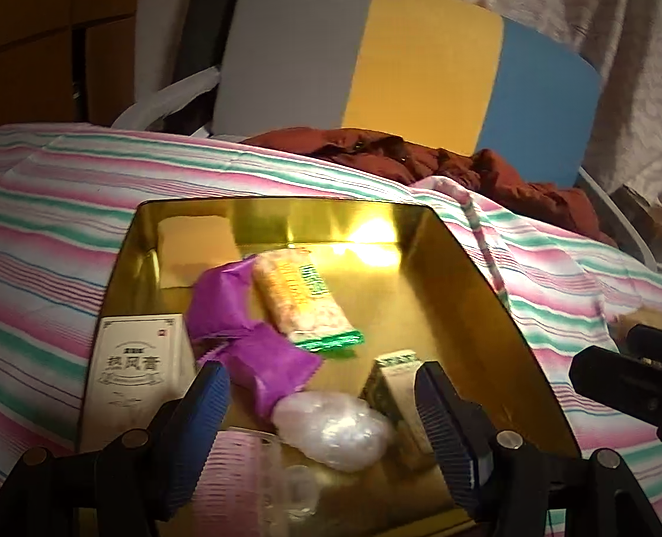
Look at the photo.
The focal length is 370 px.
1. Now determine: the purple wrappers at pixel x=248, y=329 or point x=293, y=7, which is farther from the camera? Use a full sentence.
Between the purple wrappers at pixel x=248, y=329 and point x=293, y=7, the greater distance from the camera belongs to point x=293, y=7.
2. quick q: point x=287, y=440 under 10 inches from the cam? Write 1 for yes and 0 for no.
1
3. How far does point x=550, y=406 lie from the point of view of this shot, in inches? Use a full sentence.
Relative to the camera, point x=550, y=406 sits at a depth of 7.7 inches.
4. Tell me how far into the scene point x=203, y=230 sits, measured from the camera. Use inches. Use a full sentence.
Point x=203, y=230 has a depth from the camera of 11.2 inches.
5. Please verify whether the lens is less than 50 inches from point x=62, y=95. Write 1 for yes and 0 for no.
1
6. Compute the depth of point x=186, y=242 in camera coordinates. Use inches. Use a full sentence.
The photo places point x=186, y=242 at a depth of 10.7 inches.
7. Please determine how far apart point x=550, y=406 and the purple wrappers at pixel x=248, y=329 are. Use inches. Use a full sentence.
From point x=550, y=406 to the purple wrappers at pixel x=248, y=329 it is 8.0 inches.
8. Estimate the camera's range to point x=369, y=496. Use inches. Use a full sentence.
The distance between the lens and point x=369, y=496 is 7.3 inches.
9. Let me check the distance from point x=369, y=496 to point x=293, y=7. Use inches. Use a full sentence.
In the real scene, point x=369, y=496 and point x=293, y=7 are separated by 41.8 inches, point to point.
